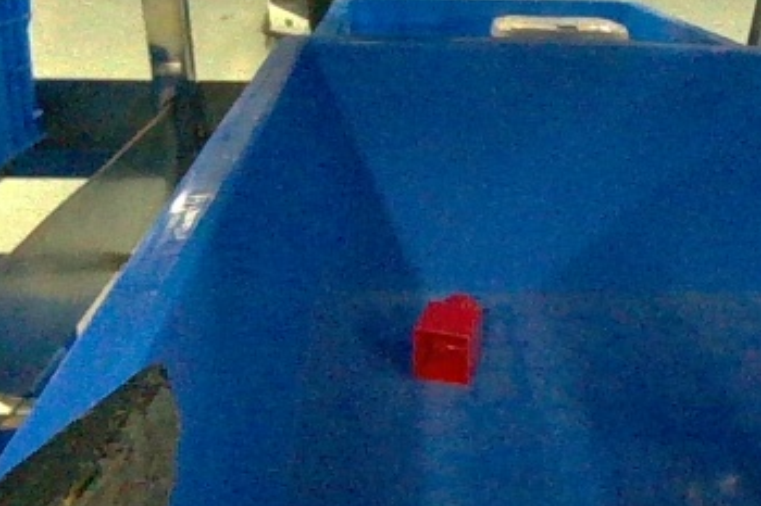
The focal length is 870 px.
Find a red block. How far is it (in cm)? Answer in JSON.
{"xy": [448, 326], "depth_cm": 48.1}
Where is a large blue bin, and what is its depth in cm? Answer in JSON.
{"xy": [618, 483], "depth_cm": 41.7}
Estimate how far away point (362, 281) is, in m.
0.562
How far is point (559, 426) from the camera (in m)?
0.453
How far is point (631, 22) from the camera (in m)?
0.920
